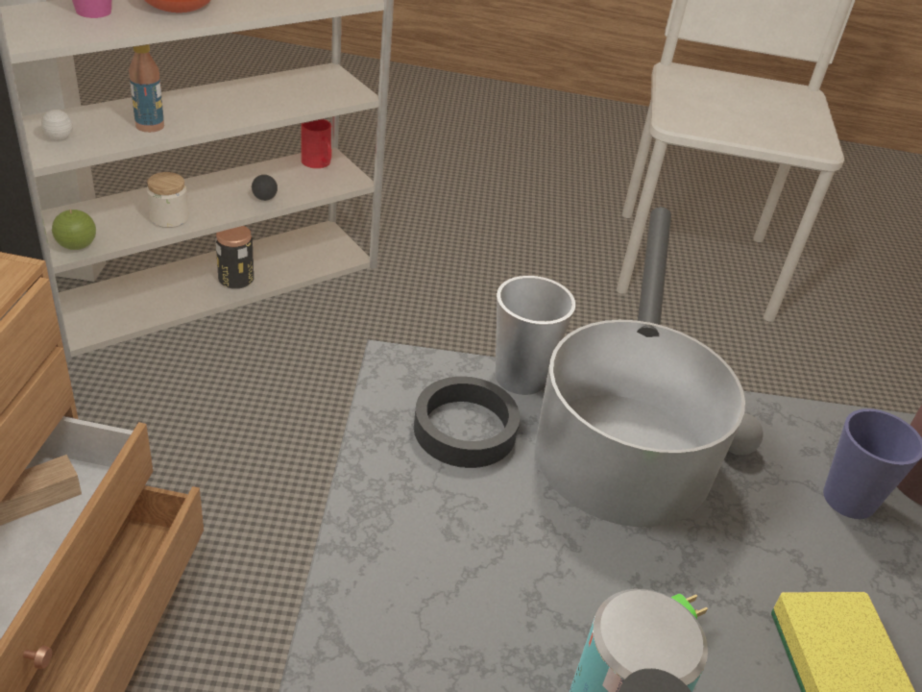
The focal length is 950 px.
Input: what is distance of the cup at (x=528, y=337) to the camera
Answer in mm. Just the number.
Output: 872
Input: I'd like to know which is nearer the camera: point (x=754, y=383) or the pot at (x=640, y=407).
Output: pot at (x=640, y=407)
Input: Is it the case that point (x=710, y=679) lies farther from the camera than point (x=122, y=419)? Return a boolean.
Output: False
